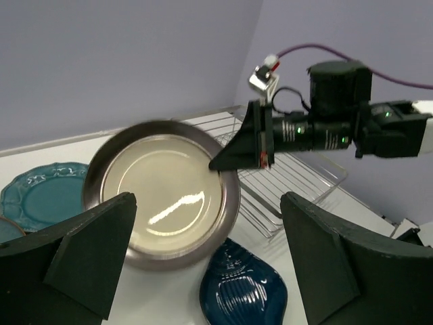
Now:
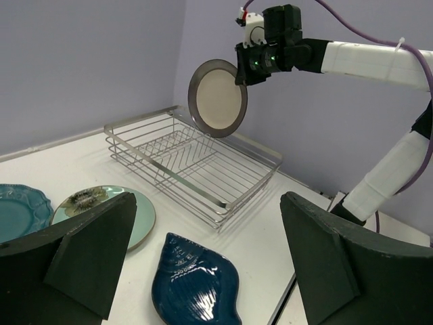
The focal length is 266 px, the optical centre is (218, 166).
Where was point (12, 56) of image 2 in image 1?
[101, 47]
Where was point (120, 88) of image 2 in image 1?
[188, 83]
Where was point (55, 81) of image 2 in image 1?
[132, 72]
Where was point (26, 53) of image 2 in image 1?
[112, 45]
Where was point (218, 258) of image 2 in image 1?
[267, 269]
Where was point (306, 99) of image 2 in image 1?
hidden
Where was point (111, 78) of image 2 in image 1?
[182, 73]
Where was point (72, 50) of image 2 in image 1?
[150, 44]
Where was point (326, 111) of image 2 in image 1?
hidden
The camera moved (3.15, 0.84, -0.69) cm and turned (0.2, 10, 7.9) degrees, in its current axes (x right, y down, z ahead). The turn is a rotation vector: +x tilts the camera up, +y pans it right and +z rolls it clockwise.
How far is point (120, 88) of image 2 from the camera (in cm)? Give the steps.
Same point in image 1: (188, 83)
Lens distortion: small
Without the rotation = (188, 83) rotated by (-0.2, -10, -7.9) degrees = (128, 89)
Parallax in x = 128 - 120 = 8 px, too small to triangulate
Depth ≈ 87.7 cm
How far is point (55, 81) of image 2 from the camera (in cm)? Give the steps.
Same point in image 1: (132, 72)
Lens distortion: small
Without the rotation = (132, 72) rotated by (-0.2, -10, -7.9) degrees = (64, 83)
Parallax in x = 64 - 55 = 9 px, too small to triangulate
Depth ≈ 69.4 cm
